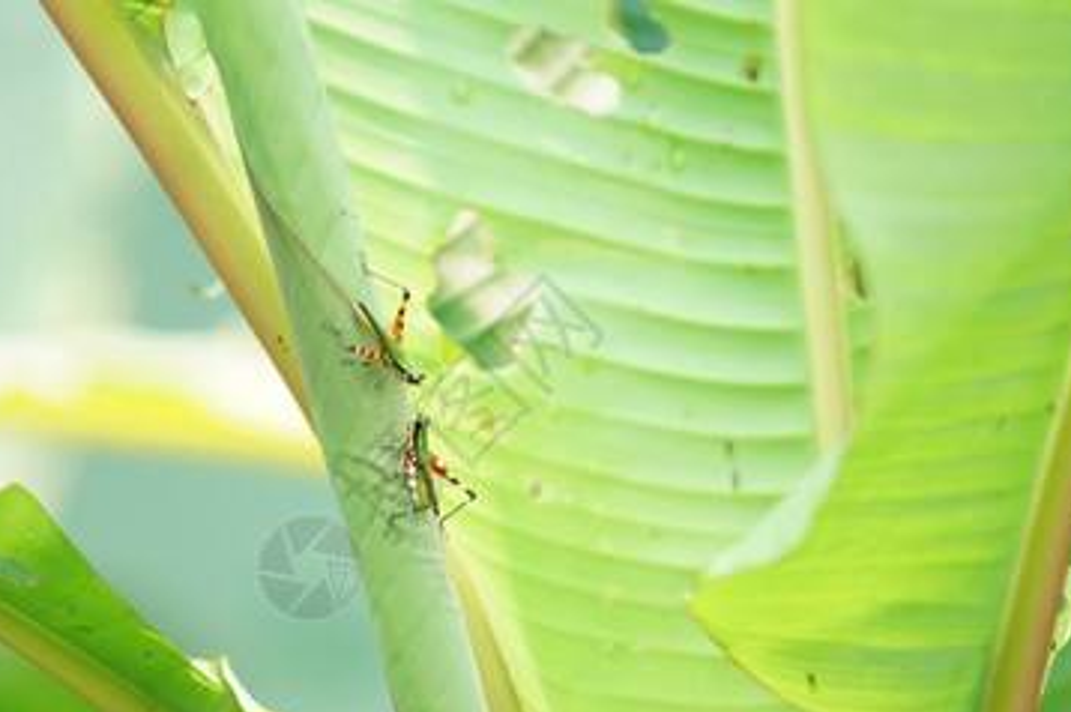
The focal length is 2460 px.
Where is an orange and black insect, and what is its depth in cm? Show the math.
Pixel: (384, 336)
Endpoints: (366, 267), (405, 381)
Apparent size = √((405 − 366)² + (381 − 267)²) = 120 px
Actual size ≈ 3.2 cm
Depth = focal length × actual size ÷ apparent size = 2460 × 3.2 ÷ 120 = 65.6 cm
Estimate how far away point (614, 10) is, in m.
0.813
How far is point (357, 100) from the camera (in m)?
0.819
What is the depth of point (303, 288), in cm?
65.1
